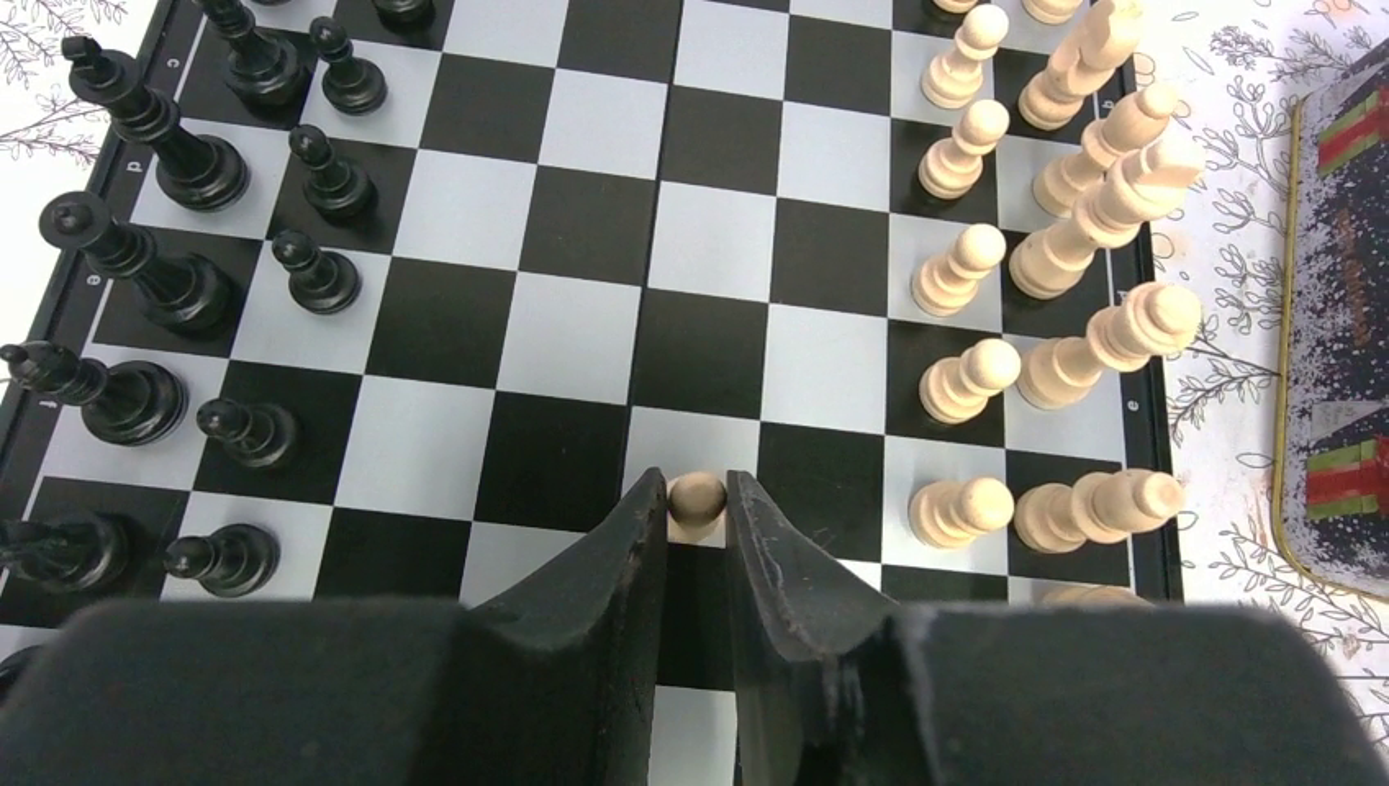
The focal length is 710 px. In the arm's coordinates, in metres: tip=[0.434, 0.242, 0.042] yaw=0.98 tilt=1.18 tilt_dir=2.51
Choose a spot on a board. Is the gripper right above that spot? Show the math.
Board: at (649, 236)
Going straight down, the gripper lands at: (697, 488)
Offset right in the picture ≈ -0.011 m
Offset up in the picture ≈ 0.070 m
Picture right, in the arm's axes = (cos(yaw), sin(yaw)) = (cos(0.98), sin(0.98)) = (0.557, 0.830)
Picture up, in the arm's axes = (-sin(yaw), cos(yaw)) = (-0.830, 0.557)
Move = offset right × picture right + offset up × picture up = -0.011 × (0.557, 0.830) + 0.070 × (-0.830, 0.557) = (-0.064, 0.030) m
New position = tip + move = (0.434, 0.242) + (-0.064, 0.030) = (0.370, 0.272) m
Length of the move = √((-0.064)² + 0.030²) = 0.071 m
Lined up (within 0.02 m)? 0.071 ≥ 0.02, so no
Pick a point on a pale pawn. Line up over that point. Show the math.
Pale pawn: at (947, 277)
Going straight down, the gripper lands at: (697, 488)
Offset right in the picture ≈ 0.064 m
Offset up in the picture ≈ 0.055 m
Picture right, in the arm's axes = (cos(yaw), sin(yaw)) = (cos(0.98), sin(0.98)) = (0.557, 0.830)
Picture up, in the arm's axes = (-sin(yaw), cos(yaw)) = (-0.830, 0.557)
Move = offset right × picture right + offset up × picture up = 0.064 × (0.557, 0.830) + 0.055 × (-0.830, 0.557) = (-0.010, 0.084) m
New position = tip + move = (0.434, 0.242) + (-0.010, 0.084) = (0.424, 0.326) m
Length of the move = √((-0.010)² + 0.084²) = 0.085 m
Lined up already (within 0.02 m)? 0.085 ≥ 0.02, so no
